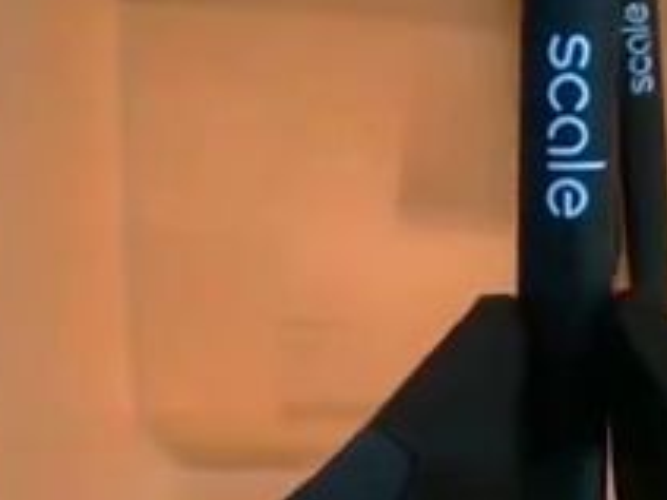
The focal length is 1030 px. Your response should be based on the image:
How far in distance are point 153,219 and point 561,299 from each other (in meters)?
0.128

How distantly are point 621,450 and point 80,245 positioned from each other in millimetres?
141

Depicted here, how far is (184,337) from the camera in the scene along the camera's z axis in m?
0.221

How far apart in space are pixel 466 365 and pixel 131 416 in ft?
0.505

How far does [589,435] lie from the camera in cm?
10.0

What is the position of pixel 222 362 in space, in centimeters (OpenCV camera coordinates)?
(-2.2, 2.3, 22.5)

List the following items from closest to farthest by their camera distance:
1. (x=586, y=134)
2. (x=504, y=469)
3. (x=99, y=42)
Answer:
1. (x=504, y=469)
2. (x=586, y=134)
3. (x=99, y=42)

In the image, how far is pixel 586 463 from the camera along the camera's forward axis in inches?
3.95

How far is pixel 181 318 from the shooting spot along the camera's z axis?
21.9 centimetres

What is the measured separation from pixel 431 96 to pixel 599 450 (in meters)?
0.115

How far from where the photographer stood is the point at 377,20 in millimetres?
198

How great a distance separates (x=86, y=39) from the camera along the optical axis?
196 millimetres

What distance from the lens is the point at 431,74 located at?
20.2cm

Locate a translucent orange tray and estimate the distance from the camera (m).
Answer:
(273, 68), 0.201 m

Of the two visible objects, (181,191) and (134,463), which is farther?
(134,463)

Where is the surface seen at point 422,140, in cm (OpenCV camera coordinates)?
(1.9, -2.2, 20.7)

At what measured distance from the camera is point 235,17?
0.646 ft

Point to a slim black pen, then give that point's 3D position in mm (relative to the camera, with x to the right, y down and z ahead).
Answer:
(561, 4), at (21, -22, 89)

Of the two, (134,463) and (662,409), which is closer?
(662,409)
